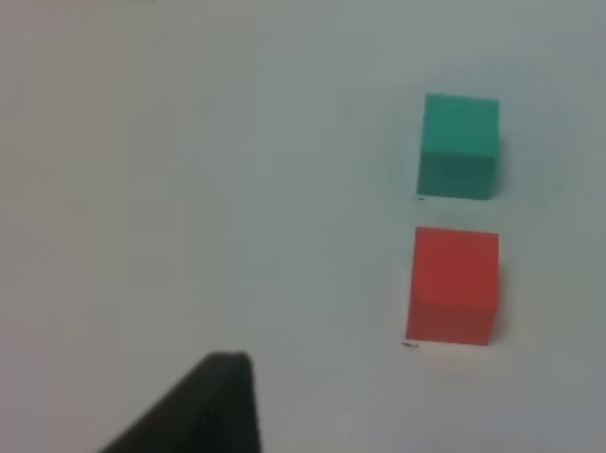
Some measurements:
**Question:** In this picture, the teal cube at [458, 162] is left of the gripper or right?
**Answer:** right

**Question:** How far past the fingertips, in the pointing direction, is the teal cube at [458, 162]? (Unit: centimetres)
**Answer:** 29.1

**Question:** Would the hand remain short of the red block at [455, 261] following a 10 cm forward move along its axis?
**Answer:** Yes.

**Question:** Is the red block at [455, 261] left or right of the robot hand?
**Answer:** right

